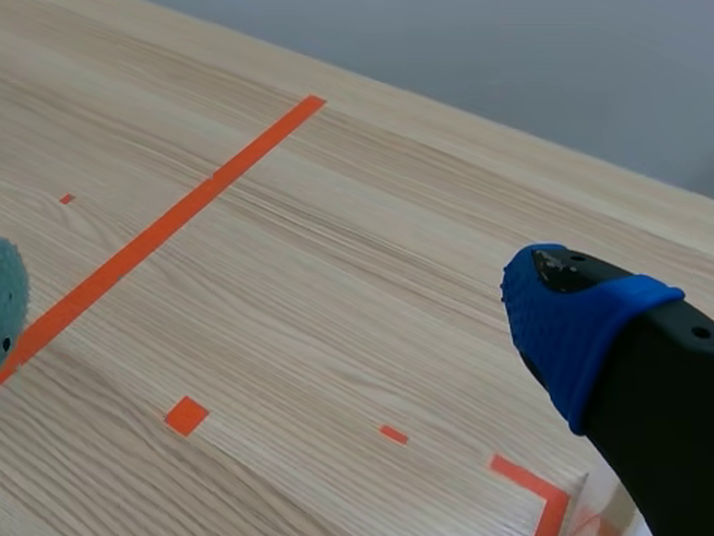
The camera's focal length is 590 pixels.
What's the depth to the point at 216,338, in centimetres?
37.3
The point at 195,153 is how far from the camera, in centimetres?
49.1
Depth to the point at 711,301, please. I need it in centimetres.
43.0
How much depth separates the point at 96,442 from the point at 306,120, in centimetres?
21.5
For my depth test, please say which of the point at 354,23 and the point at 585,463 is the farther object.
point at 354,23
How far apart are the point at 585,463 and the point at 216,338 in real space, point to point, in centimetres?
23.0
In three-dimensional space, how far apart are the point at 195,153 and the point at 306,120, in centimetres?
10.8
Kindly provide the distance between the point at 354,23 and the point at 96,442. I need it in centimetres.
85.6
